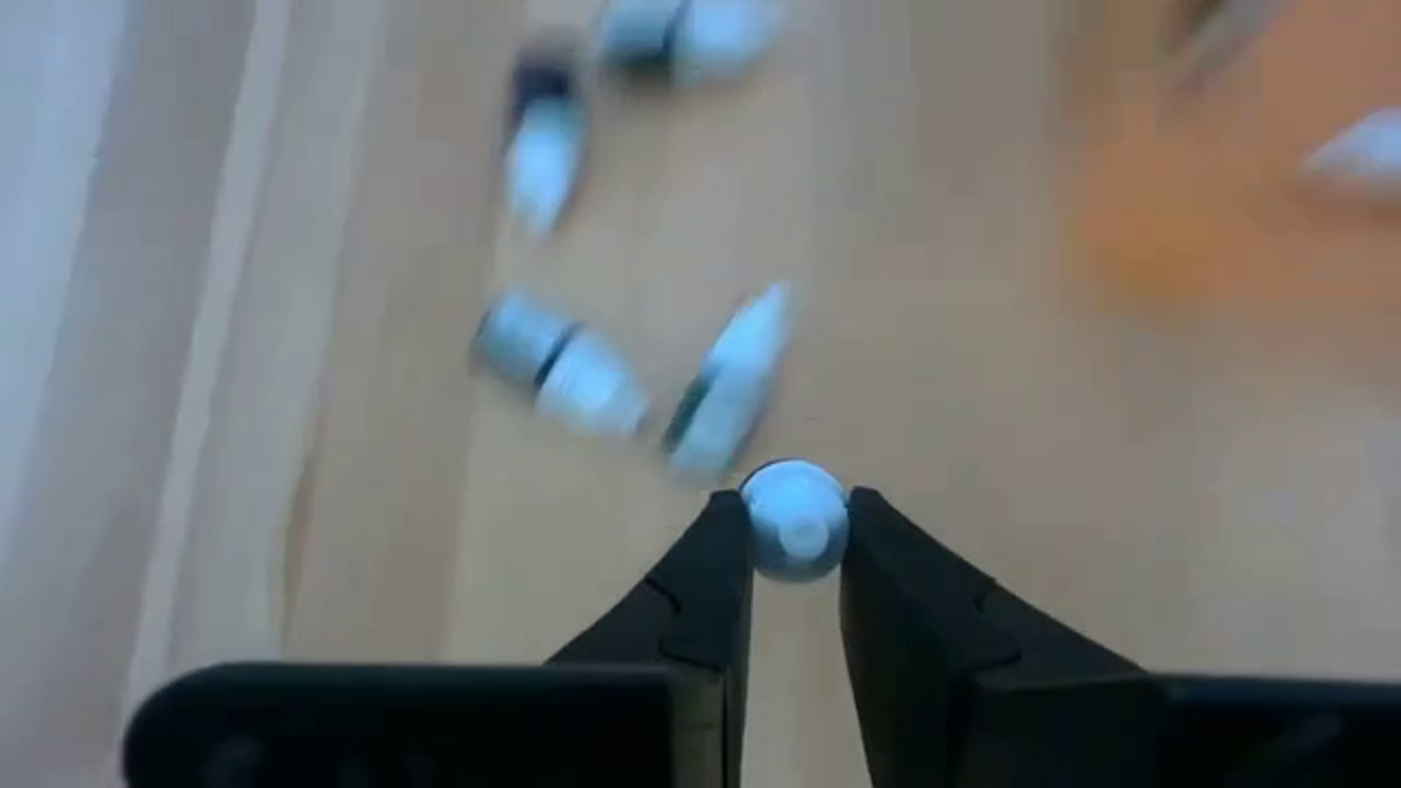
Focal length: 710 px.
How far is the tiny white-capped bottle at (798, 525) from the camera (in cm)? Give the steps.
Physical size ≈ 1.7 cm
Edge pixels: (785, 460), (809, 580)
Apparent size = √((809 - 785)² + (580 - 460)²) = 122 px
Depth = focal length · physical size / apparent size = 710 · 1.7 / 122 = 9.9 cm
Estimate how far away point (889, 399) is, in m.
0.183
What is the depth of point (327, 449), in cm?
19.8
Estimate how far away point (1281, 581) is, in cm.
16.5
